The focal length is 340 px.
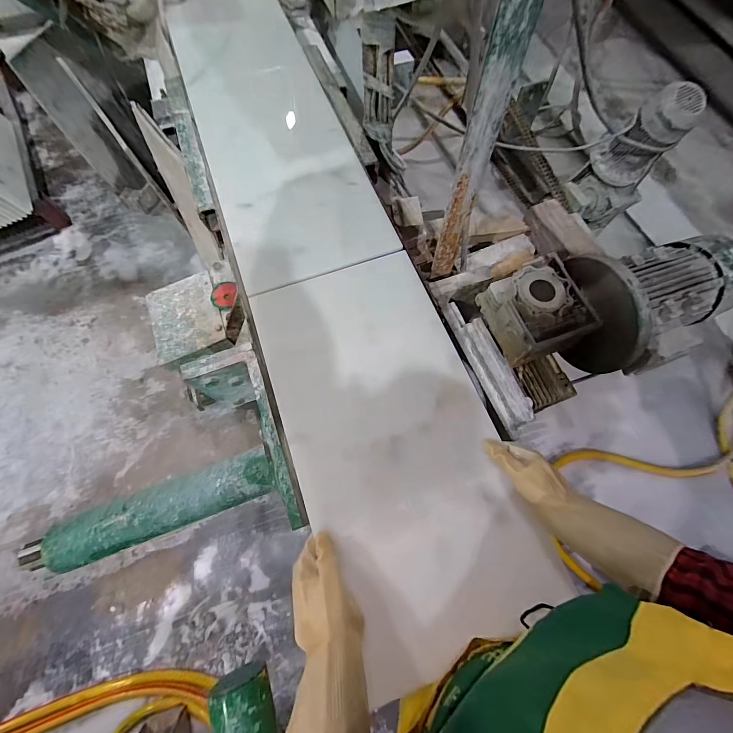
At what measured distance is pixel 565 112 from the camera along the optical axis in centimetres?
173.7

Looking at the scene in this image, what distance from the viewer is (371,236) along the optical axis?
25.39 inches

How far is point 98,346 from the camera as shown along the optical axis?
140.3 cm

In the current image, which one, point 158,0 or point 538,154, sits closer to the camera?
point 158,0

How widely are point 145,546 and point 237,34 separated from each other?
155.5 cm

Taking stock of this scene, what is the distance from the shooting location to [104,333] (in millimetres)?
1427

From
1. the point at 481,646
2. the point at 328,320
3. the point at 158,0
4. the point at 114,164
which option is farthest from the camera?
the point at 114,164

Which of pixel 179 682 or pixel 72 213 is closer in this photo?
pixel 179 682

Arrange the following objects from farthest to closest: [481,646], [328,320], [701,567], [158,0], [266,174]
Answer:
[158,0] → [266,174] → [328,320] → [481,646] → [701,567]

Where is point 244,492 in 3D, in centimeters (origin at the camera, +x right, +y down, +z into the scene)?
(-21.8, 22.5, 60.1)

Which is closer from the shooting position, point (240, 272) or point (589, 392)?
point (240, 272)

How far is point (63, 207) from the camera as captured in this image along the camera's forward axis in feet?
5.31

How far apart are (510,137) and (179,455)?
6.375ft

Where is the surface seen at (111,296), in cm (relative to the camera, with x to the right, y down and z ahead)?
(-111.9, -30.8, 147.6)

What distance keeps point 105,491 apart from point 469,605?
4.312 feet

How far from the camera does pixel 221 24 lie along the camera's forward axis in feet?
2.95

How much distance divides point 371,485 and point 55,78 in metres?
1.76

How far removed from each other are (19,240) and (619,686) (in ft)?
7.50

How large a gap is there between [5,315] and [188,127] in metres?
1.35

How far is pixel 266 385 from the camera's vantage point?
59.3 centimetres

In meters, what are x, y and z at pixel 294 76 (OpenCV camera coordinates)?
(-0.175, -0.702, 0.814)

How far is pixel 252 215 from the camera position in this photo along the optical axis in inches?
26.51

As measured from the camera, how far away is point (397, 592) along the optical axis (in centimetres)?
44.5
